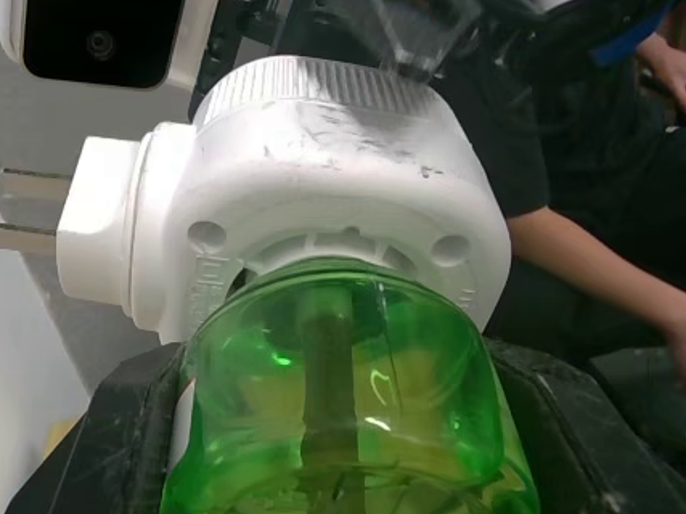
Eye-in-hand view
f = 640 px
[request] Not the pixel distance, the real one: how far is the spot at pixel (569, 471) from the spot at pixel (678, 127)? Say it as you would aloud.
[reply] one thousand sixty-four millimetres
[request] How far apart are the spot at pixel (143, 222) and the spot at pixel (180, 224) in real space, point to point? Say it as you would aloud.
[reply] seventeen millimetres
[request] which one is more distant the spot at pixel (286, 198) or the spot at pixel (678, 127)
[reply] the spot at pixel (678, 127)
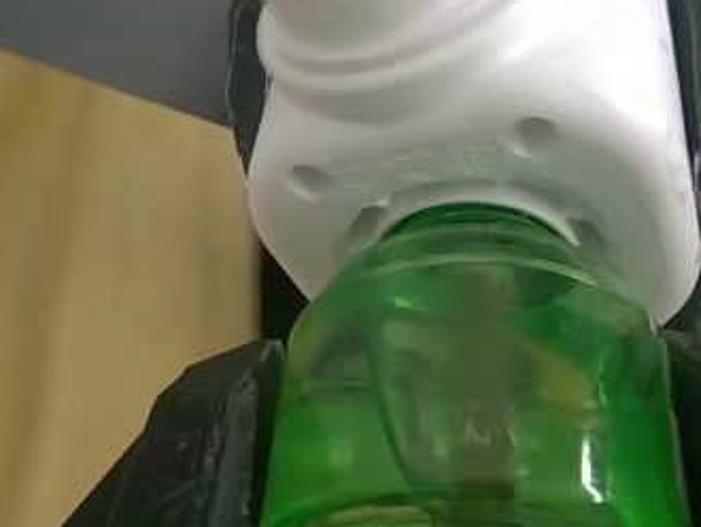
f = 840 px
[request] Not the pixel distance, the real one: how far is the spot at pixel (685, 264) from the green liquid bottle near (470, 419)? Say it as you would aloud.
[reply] thirty-four millimetres
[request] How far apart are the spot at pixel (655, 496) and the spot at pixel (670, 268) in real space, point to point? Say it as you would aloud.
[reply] twenty-six millimetres
